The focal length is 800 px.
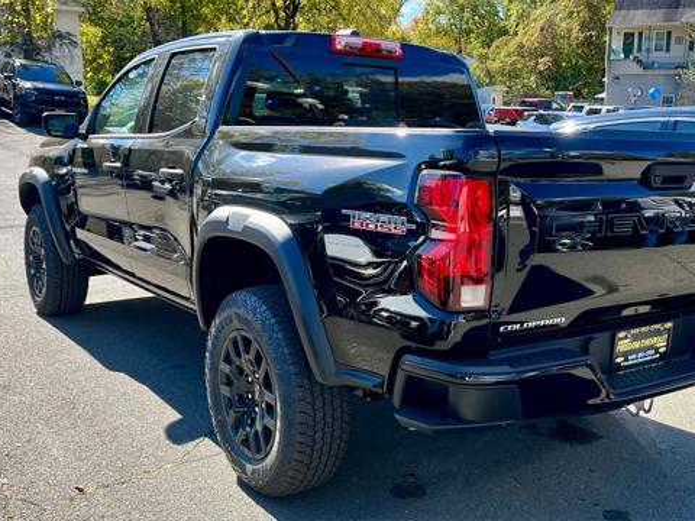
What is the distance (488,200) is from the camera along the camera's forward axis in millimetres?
2593

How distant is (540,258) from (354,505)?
1.42 metres

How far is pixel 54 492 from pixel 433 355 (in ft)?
6.26

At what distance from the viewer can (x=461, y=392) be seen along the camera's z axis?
102 inches

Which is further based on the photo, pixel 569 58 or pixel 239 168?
pixel 569 58

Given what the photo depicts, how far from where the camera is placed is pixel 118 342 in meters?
5.67

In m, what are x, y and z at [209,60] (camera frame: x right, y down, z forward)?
(-0.73, -1.06, 4.24)

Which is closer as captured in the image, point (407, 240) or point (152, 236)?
point (407, 240)

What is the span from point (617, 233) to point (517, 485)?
1.32m

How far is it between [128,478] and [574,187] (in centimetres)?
236

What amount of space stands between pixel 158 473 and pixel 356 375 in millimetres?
1301

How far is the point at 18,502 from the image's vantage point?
346 cm

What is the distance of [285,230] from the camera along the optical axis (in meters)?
3.16

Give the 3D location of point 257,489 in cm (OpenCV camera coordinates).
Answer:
(-39, 99, 346)

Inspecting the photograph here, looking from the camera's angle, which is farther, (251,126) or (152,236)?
(152,236)

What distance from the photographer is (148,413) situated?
441 cm

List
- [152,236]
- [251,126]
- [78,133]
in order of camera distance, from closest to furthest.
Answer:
[251,126], [152,236], [78,133]

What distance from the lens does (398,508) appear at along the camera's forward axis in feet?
11.1

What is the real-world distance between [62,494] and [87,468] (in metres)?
0.25

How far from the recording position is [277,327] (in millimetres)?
3256

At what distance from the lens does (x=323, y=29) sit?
2466 centimetres

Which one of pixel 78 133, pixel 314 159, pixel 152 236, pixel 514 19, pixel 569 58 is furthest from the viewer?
pixel 514 19

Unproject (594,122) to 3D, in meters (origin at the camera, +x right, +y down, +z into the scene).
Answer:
(2.26, -1.27, 7.18)
